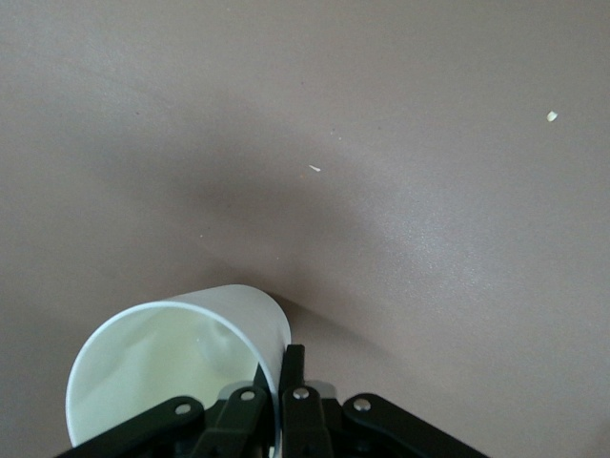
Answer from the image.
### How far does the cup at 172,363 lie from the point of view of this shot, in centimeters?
17.6 cm, roughly.

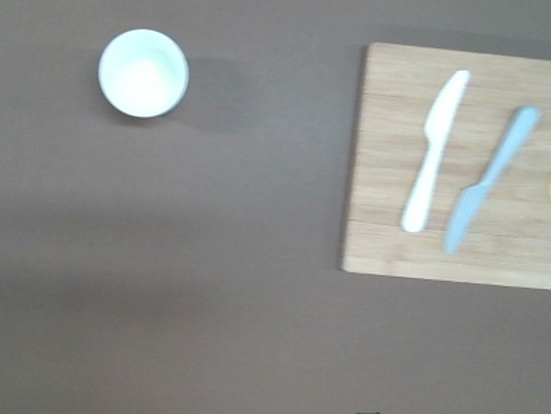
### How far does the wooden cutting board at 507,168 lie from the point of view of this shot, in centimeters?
58.8 cm, roughly.

